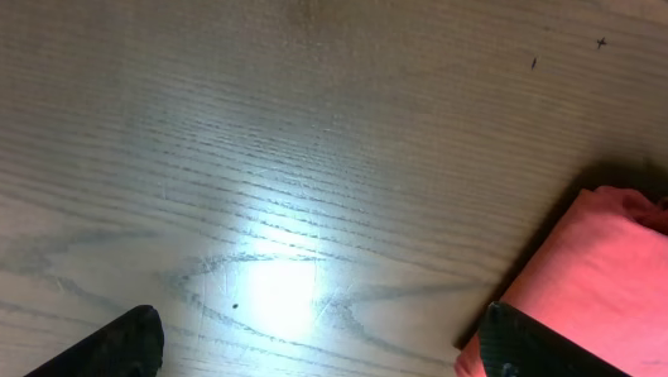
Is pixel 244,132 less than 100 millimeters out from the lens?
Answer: no
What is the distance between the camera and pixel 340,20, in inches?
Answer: 8.4 inches
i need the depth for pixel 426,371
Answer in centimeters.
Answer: 31.6 centimeters
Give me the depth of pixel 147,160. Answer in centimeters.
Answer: 23.4 centimeters
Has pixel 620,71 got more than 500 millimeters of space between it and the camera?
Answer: no
